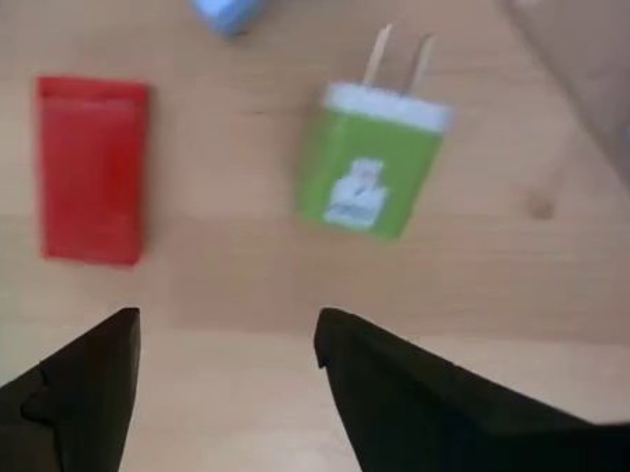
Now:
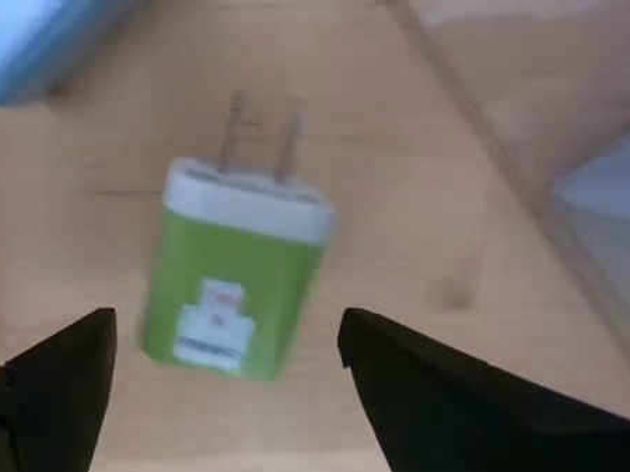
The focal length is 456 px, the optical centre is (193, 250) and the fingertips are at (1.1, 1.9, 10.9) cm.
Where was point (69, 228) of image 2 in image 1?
[234, 138]
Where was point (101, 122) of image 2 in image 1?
[269, 55]
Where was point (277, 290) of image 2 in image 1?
[408, 167]
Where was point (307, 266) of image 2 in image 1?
[431, 151]
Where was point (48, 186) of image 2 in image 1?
[222, 106]
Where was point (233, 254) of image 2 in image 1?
[376, 136]
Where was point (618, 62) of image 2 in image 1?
out of view
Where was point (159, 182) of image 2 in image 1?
[311, 97]
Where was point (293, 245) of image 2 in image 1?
[422, 134]
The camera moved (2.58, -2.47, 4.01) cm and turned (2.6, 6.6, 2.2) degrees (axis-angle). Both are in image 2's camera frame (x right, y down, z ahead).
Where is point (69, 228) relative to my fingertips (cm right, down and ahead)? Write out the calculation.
Same point in image 1: (234, 138)
Lens distortion: small
Corrected for the turn = (234, 138) rotated by (-2.6, -6.6, -2.2) degrees = (177, 160)
Disparity in x = 177 - 69 = 108 px
Pixels from centre = 177 - 193 = -16 px
Depth = (focal length * move right - pixels from centre * move ahead) / disparity = (456 * 2.58 - (-16) * 4.01) / 108 = (1176.48 - (-64.16)) / 108 = 1240.64 / 108 = 11.5 cm
Right of the camera = (x - centre x) * depth / focal length = (69 - 193) * 11.5 / 456 = -3.1 cm
Down from the camera = (y - centre y) * depth / focal length = (228 - 250) * 11.5 / 456 = -0.6 cm
Offset = (right, down, depth) - fingertips = (-3.1, -0.6, 11.5) - (1.1, 1.9, 10.9) = (-4.2, -2.5, 0.6) cm
Would closing now pinch that exact spot? no
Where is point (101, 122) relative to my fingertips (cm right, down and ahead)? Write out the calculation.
Same point in image 1: (269, 55)
Lens distortion: small
Corrected for the turn = (269, 55) rotated by (-2.6, -6.6, -2.2) degrees = (208, 79)
Disparity in x = 208 - 101 = 107 px
Pixels from centre = 208 - 193 = 15 px
Depth = (focal length * move right - pixels from centre * move ahead) / disparity = (456 * 2.58 - 15 * 4.01) / 107 = (1176.48 - 60.15) / 107 = 1116.33 / 107 = 10.4 cm
Right of the camera = (x - centre x) * depth / focal length = (101 - 193) * 10.4 / 456 = -2.1 cm
Down from the camera = (y - centre y) * depth / focal length = (122 - 250) * 10.4 / 456 = -2.9 cm
Offset = (right, down, depth) - fingertips = (-2.1, -2.9, 10.4) - (1.1, 1.9, 10.9) = (-3.2, -4.8, -0.5) cm
Would closing now pinch that exact spot? no
